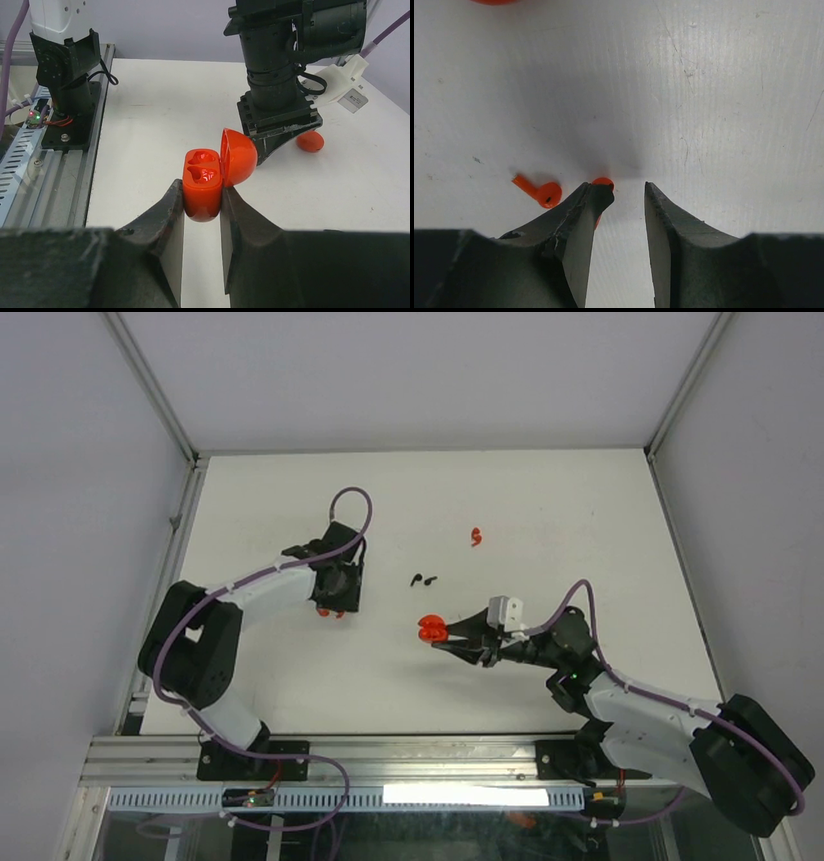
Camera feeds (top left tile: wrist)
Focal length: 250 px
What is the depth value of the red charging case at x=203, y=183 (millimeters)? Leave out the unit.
126
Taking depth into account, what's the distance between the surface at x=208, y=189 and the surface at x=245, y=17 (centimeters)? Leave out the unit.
20
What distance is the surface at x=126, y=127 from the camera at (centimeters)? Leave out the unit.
44
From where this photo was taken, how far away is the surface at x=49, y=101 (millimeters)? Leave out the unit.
463
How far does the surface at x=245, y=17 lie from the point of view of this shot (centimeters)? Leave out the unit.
24
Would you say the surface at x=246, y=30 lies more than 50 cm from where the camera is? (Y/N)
N
